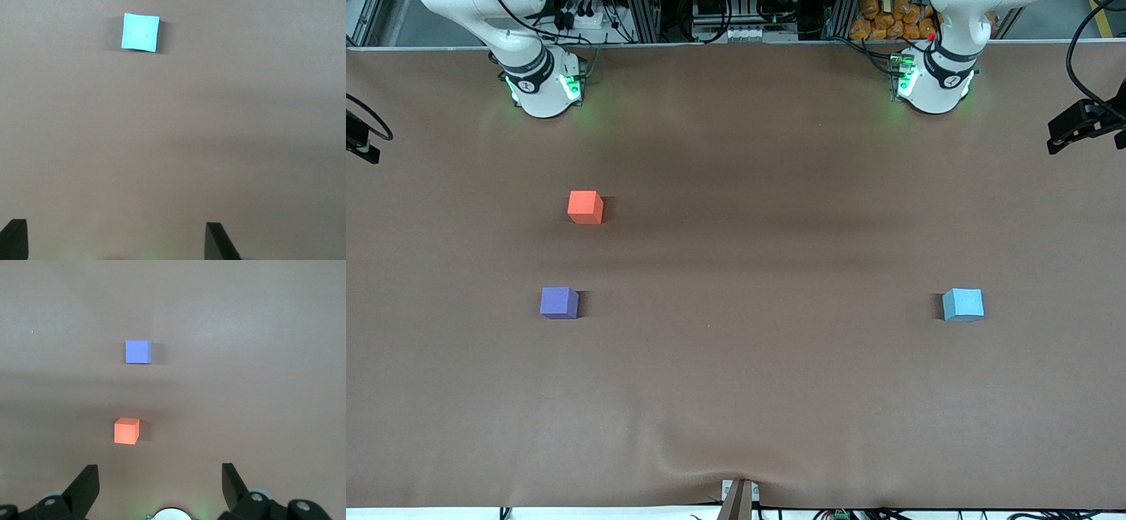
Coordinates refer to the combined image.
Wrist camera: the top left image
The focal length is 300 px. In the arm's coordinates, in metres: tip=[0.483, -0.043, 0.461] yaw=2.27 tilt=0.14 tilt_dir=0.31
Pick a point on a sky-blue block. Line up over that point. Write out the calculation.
Sky-blue block: at (141, 32)
Going straight down, the gripper lands at: (142, 105)
Error right in the image: about 0.001 m
Error up in the image: about 0.139 m
Image right, in the arm's axes = (cos(yaw), sin(yaw)) = (cos(2.27), sin(2.27)) = (-0.644, 0.765)
Image up, in the arm's axes = (-sin(yaw), cos(yaw)) = (-0.765, -0.644)
Move = error right * image right + error up * image up = 0.001 * (-0.644, 0.765) + 0.139 * (-0.765, -0.644) = (-0.107, -0.089) m
New position = tip + move = (0.483, -0.043) + (-0.107, -0.089) = (0.376, -0.132) m
Distance to move = sqrt((-0.107)^2 + (-0.089)^2) = 0.139 m
Lined up before moving (within 0.02 m)? 0.139 >= 0.02, so no
